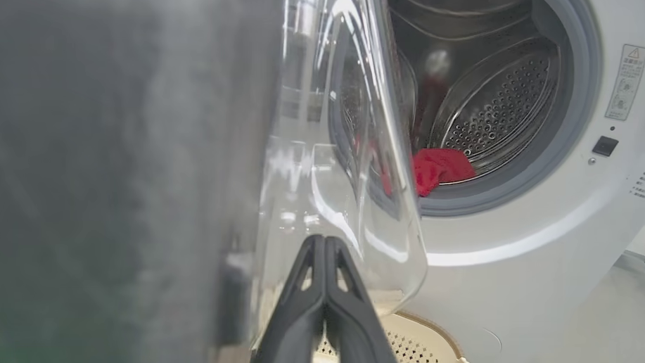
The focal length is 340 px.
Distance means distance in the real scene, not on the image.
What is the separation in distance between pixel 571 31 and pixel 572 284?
1.102 feet

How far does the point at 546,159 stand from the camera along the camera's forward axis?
1.385 ft

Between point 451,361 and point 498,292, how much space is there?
0.413 feet

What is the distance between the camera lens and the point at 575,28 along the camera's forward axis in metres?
0.359

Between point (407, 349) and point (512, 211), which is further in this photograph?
point (407, 349)

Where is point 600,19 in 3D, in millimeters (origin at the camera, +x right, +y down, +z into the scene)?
(289, -169, 353)

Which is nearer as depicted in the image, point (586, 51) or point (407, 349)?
point (586, 51)

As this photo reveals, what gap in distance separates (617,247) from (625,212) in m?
0.054

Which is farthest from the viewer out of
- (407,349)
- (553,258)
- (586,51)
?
(407,349)

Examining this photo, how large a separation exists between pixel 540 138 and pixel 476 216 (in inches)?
5.06

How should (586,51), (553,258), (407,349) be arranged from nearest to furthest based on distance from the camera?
(586,51) < (553,258) < (407,349)

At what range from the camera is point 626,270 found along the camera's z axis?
107.6cm

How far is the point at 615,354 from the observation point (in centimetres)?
73.2

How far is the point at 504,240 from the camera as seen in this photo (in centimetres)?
47.7

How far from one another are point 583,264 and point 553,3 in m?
0.335

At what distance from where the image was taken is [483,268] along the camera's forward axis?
1.598 ft

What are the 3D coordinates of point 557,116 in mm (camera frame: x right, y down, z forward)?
(282, -78, 407)

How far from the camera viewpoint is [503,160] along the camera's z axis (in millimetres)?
478

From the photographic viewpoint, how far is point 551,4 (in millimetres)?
357

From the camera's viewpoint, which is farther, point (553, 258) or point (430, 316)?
point (430, 316)

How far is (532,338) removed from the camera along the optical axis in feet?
1.705

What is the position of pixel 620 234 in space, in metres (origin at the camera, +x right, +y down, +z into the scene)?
(0.385, 0.067, 0.418)

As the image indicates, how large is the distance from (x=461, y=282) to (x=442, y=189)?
14.6cm
